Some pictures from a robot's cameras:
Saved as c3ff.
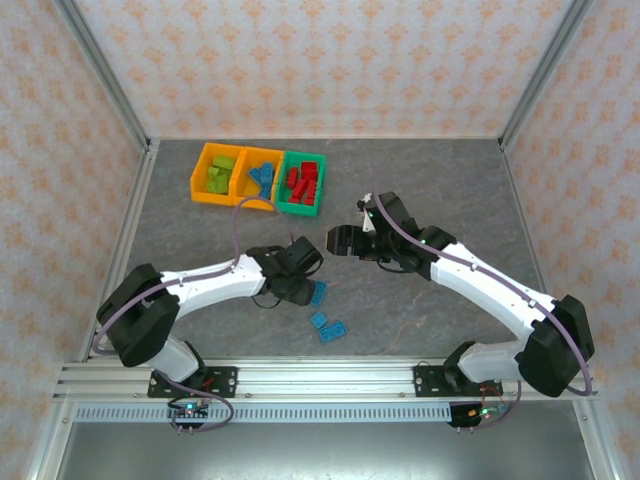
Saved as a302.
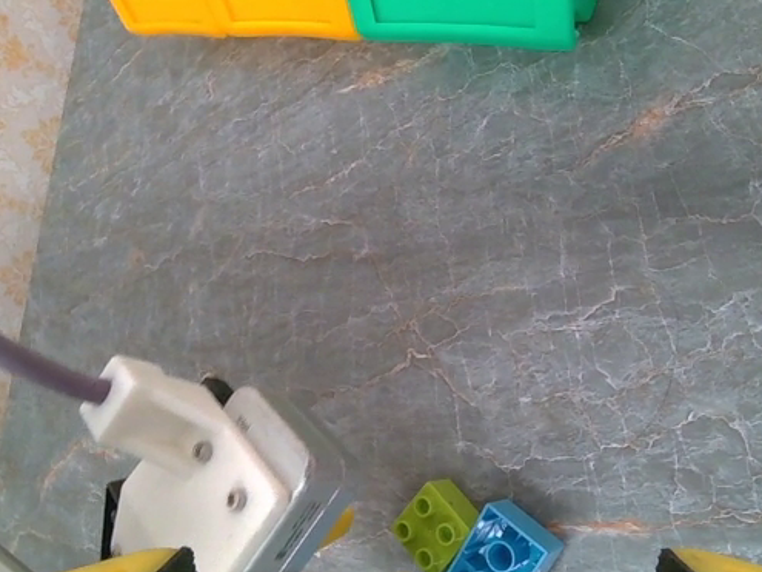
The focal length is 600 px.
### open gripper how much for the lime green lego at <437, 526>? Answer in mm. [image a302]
37 millimeters.

